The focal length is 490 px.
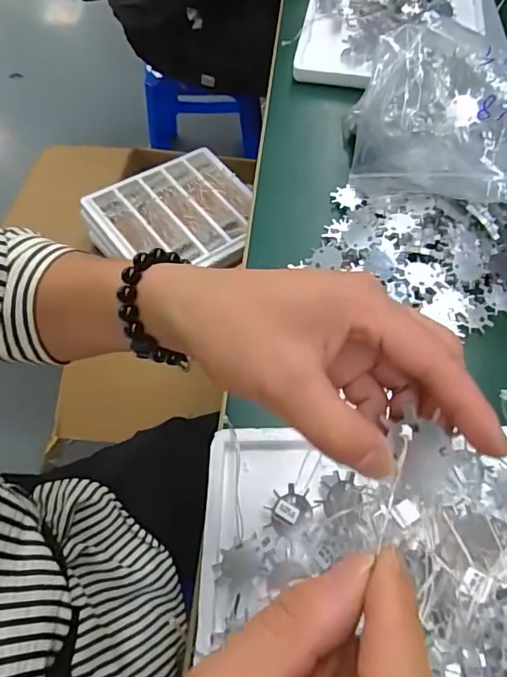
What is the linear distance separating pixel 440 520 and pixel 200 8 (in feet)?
3.302

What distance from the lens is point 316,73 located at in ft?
1.958

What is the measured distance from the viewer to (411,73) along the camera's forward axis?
38.1 cm

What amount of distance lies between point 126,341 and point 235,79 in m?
0.964

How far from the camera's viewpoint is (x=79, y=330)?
0.300m

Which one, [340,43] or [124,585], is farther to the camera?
[340,43]

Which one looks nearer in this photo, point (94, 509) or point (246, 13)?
point (94, 509)

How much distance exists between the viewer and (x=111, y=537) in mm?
533

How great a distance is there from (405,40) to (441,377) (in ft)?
1.131

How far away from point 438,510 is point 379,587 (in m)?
0.212

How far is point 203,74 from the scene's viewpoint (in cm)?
104.7

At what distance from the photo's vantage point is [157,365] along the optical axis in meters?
1.010

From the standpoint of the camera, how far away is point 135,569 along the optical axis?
52.9 centimetres

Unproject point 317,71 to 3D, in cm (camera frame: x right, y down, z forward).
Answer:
(8.3, -34.9, 59.5)

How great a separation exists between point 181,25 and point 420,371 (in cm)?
106.7

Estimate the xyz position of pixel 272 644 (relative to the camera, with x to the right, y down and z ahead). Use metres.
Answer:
(0.006, 0.088, 0.152)

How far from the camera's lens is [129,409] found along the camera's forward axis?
40.00 inches

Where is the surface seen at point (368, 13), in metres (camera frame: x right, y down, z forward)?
(0.162, -0.459, 0.629)

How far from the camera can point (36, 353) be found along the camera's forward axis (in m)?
0.350

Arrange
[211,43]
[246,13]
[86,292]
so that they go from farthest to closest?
1. [211,43]
2. [246,13]
3. [86,292]

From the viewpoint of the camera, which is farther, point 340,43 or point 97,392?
point 97,392

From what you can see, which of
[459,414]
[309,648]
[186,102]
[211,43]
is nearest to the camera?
[309,648]

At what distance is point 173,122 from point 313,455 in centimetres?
152.1
